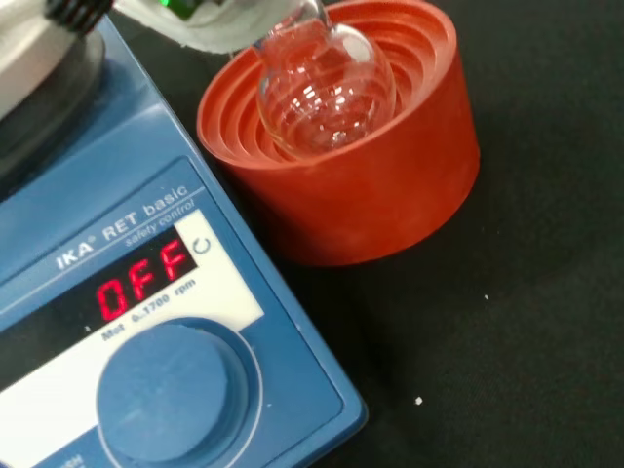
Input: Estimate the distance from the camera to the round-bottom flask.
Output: Around 7.9 in
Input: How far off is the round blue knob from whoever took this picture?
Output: Around 5.3 in
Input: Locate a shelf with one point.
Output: Not found
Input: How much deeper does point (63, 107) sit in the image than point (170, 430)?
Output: Around 3.1 in
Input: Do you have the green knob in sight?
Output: No
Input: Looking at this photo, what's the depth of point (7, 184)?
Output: Around 7.8 in
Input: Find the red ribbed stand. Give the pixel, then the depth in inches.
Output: (390, 186), 7.3 in
